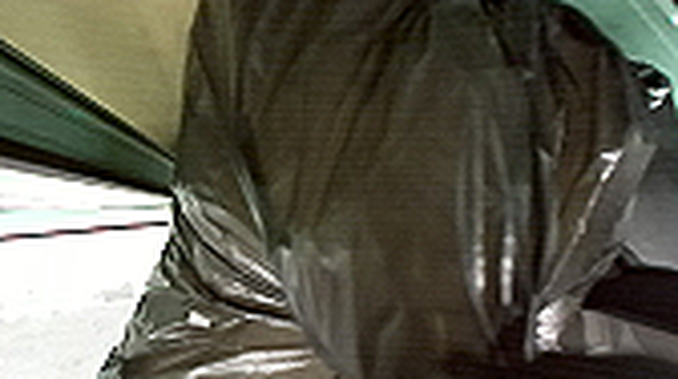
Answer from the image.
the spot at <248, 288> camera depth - 5.7 inches
